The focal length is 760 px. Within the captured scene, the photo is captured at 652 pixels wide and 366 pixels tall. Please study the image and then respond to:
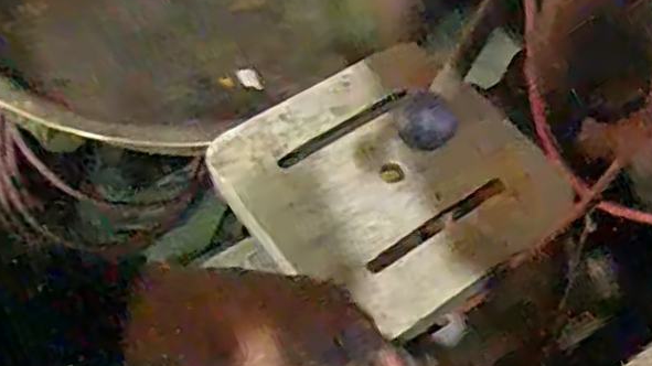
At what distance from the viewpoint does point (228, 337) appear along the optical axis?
39.0 cm

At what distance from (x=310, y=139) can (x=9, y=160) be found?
2.116 ft

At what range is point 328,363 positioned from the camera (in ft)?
1.250

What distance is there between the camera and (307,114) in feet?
2.518

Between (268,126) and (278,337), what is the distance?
0.395 metres

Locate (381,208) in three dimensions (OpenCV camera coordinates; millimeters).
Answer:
(52, 24, 707)

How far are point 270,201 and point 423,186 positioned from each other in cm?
14.3

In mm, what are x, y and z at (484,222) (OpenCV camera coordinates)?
(149, 36, 703)

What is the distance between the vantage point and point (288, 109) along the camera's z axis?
2.551ft

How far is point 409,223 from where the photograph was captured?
0.703 meters

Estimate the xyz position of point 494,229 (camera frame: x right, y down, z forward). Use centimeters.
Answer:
(15.7, 4.3, 69.6)

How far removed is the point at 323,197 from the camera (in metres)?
0.711

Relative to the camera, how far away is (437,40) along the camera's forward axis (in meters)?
0.775

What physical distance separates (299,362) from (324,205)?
332mm

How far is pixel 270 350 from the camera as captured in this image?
385 millimetres

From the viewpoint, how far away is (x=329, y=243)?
688mm
